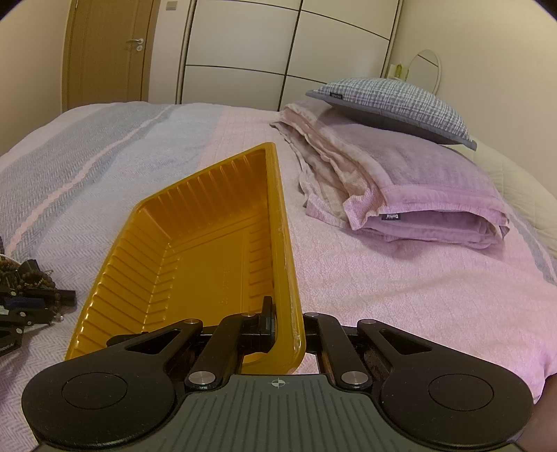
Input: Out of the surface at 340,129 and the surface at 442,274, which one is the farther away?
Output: Probably the surface at 340,129.
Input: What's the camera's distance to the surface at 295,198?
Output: The camera is 51.4 centimeters from the surface at 295,198.
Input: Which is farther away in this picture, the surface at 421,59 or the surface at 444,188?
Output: The surface at 421,59 is the farther one.
